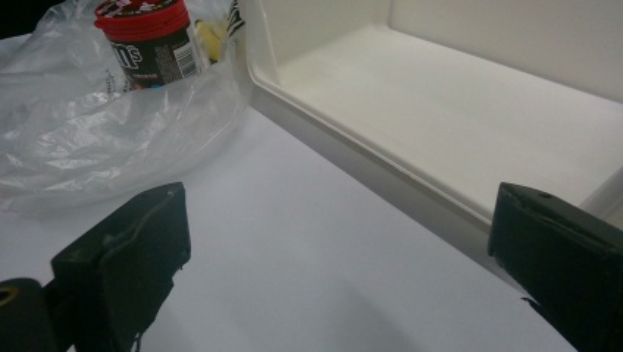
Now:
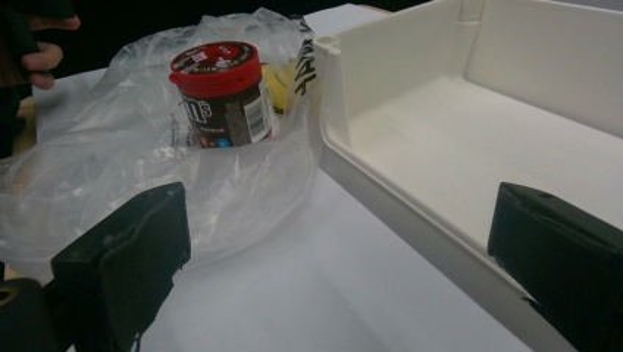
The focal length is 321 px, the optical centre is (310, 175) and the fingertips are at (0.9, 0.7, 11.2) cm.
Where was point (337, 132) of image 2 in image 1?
[264, 71]
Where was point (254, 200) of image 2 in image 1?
[184, 126]
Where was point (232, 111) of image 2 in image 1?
[162, 56]
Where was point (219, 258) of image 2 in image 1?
[153, 181]
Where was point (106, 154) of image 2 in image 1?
[35, 97]
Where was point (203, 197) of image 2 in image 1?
[135, 128]
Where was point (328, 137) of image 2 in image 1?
[256, 75]
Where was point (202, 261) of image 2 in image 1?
[137, 184]
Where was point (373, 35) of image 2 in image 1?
out of view
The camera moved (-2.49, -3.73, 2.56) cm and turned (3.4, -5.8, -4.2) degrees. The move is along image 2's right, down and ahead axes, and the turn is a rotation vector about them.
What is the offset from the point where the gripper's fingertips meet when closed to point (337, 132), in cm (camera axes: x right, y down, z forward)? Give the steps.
Match in image 1: (264, 71)
Lens distortion: small
Corrected for the turn = (264, 71) rotated by (-3.4, 5.8, 4.2) degrees = (304, 91)
Shift in y = 91 - 132 = -41 px
Pixels from centre = 91 - 175 = -84 px
Depth = (focal length * move down - pixels from centre * move ahead) / shift = (321 * (-3.73) - (-84) * 2.56) / (-41) = (-1197.33 - (-215.04)) / (-41) = -982.29 / (-41) = 24.0 cm
Right of the camera = (x - centre x) * depth / focal length = (337 - 310) * 24.0 / 321 = 2.0 cm
Down from the camera = (y - centre y) * depth / focal length = (132 - 175) * 24.0 / 321 = -3.2 cm
Offset = (right, down, depth) - fingertips = (2.0, -3.2, 24.0) - (0.9, 0.7, 11.2) = (1.1, -3.9, 12.8) cm
Is that point where the fingertips would close? no
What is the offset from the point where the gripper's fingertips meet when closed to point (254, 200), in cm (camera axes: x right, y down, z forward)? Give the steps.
Match in image 1: (184, 126)
Lens distortion: small
Corrected for the turn = (184, 126) rotated by (-3.4, 5.8, 4.2) degrees = (224, 139)
Shift in y = 139 - 200 = -61 px
Pixels from centre = 139 - 175 = -36 px
Depth = (focal length * move down - pixels from centre * move ahead) / shift = (321 * (-3.73) - (-36) * 2.56) / (-61) = (-1197.33 - (-92.16)) / (-61) = -1105.17 / (-61) = 18.1 cm
Right of the camera = (x - centre x) * depth / focal length = (254 - 310) * 18.1 / 321 = -3.2 cm
Down from the camera = (y - centre y) * depth / focal length = (200 - 175) * 18.1 / 321 = 1.4 cm
Offset = (right, down, depth) - fingertips = (-3.2, 1.4, 18.1) - (0.9, 0.7, 11.2) = (-4.1, 0.7, 6.9) cm
Is that point where the fingertips would close? no
